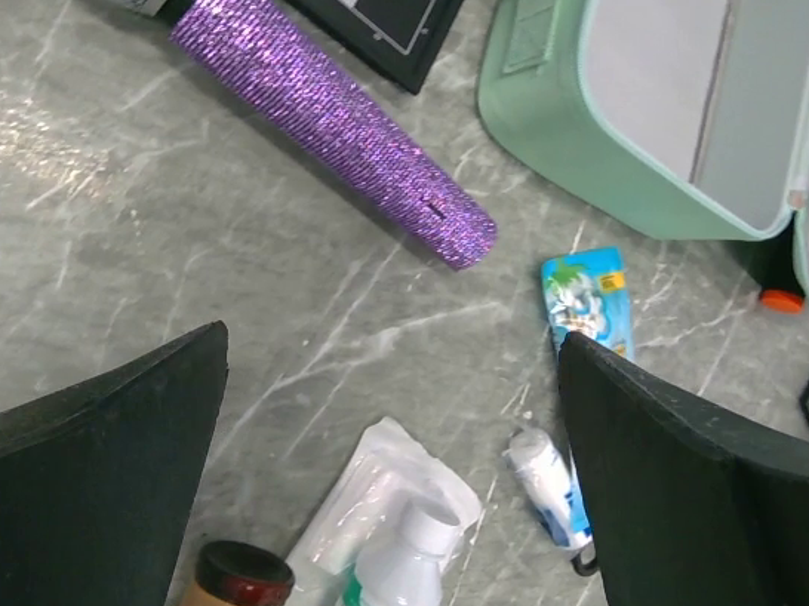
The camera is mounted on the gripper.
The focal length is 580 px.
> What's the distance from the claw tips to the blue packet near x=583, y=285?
26.9 centimetres
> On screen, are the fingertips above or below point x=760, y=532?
above
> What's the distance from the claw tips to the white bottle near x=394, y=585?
17.9 centimetres
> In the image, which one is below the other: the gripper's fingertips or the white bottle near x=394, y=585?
the white bottle near x=394, y=585
